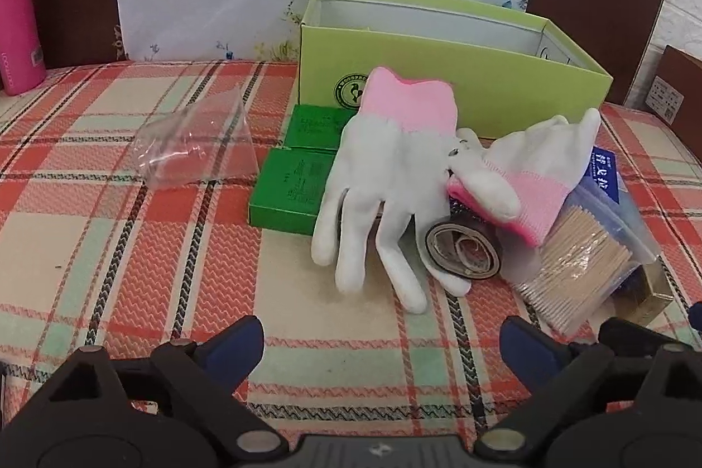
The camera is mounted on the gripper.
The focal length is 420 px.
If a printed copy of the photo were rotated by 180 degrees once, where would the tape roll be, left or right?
left
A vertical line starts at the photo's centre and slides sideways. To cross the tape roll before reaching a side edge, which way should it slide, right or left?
right
